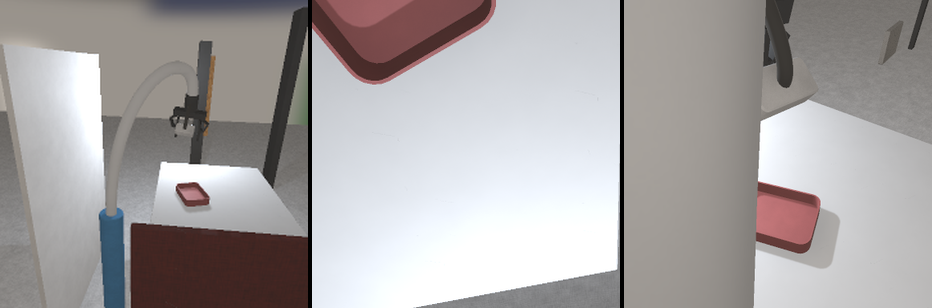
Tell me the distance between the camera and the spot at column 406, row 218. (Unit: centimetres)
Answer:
41.6 centimeters from the camera.
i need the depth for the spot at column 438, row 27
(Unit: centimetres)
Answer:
The spot at column 438, row 27 sits about 30.5 centimeters away.
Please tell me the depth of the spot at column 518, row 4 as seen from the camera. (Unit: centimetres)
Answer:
I'd say 30.2 centimeters.
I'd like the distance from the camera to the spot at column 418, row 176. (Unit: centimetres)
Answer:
The spot at column 418, row 176 sits about 38.6 centimeters away.
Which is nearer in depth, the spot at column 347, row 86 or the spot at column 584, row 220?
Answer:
Pretty sure it's the spot at column 347, row 86.
